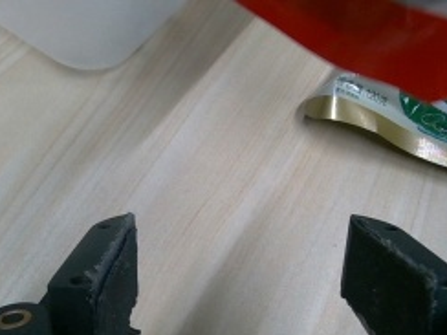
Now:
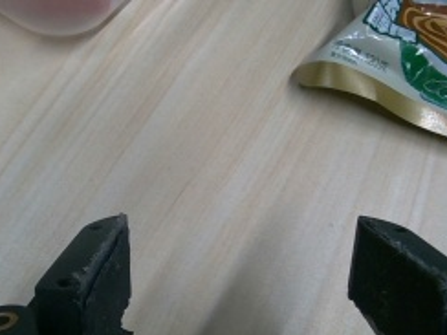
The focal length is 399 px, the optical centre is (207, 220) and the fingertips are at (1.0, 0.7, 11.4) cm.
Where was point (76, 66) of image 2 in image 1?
[103, 96]
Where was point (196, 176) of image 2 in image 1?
[211, 198]
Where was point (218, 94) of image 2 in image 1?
[232, 124]
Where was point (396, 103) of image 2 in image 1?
[395, 134]
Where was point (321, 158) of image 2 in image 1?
[326, 184]
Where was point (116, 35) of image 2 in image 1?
[139, 69]
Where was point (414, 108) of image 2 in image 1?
[412, 139]
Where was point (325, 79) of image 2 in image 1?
[329, 112]
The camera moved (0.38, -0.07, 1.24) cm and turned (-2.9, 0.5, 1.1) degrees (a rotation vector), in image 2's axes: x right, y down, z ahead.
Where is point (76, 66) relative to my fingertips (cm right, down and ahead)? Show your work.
Same point in image 1: (103, 96)
Lens distortion: small
With the camera's turn undone = (103, 96) rotated by (2.9, -0.5, -1.1) degrees = (95, 75)
Disparity in x = 95 - 76 = 19 px
Pixels from centre = 95 - 207 = -112 px
Depth = (focal length * move right - pixels from centre * move ahead) / disparity = (399 * 0.38 - (-112) * 1.24) / 19 = (151.62 - (-138.88)) / 19 = 290.5 / 19 = 15.3 cm
Right of the camera = (x - centre x) * depth / focal length = (76 - 207) * 15.3 / 399 = -5.0 cm
Down from the camera = (y - centre y) * depth / focal length = (66 - 220) * 15.3 / 399 = -5.9 cm
From the fingertips = (right, down, depth) - fingertips = (-5.0, -5.9, 15.3) - (1.0, 0.7, 11.4) = (-6.0, -6.6, 3.9) cm
Between the fingers? no
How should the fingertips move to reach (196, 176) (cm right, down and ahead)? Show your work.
Same point in image 1: (211, 198)
Lens distortion: small
With the camera's turn undone = (211, 198) rotated by (2.9, -0.5, -1.1) degrees = (207, 178)
Disparity in x = 207 - 196 = 11 px
Pixels from centre = 207 - 207 = 0 px
Depth = (focal length * move right - pixels from centre * move ahead) / disparity = (399 * 0.38 - 0 * 1.24) / 11 = (151.62 - 0) / 11 = 151.62 / 11 = 13.8 cm
Right of the camera = (x - centre x) * depth / focal length = (196 - 207) * 13.8 / 399 = -0.4 cm
Down from the camera = (y - centre y) * depth / focal length = (176 - 220) * 13.8 / 399 = -1.5 cm
From the fingertips = (right, down, depth) - fingertips = (-0.4, -1.5, 13.8) - (1.0, 0.7, 11.4) = (-1.4, -2.2, 2.4) cm
Between the fingers? no
